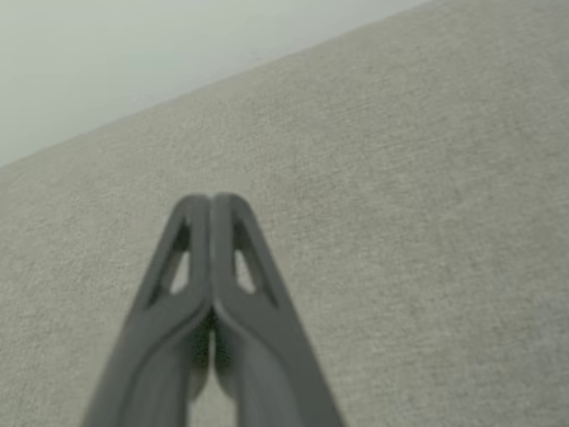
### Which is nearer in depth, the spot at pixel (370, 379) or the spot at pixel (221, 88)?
the spot at pixel (370, 379)

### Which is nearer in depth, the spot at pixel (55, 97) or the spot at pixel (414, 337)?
the spot at pixel (414, 337)

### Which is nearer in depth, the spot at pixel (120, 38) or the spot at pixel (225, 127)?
the spot at pixel (225, 127)

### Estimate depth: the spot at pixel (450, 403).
0.225 m

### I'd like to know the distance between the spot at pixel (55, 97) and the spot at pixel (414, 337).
0.583 m

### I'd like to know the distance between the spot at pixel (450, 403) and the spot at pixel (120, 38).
0.552 m

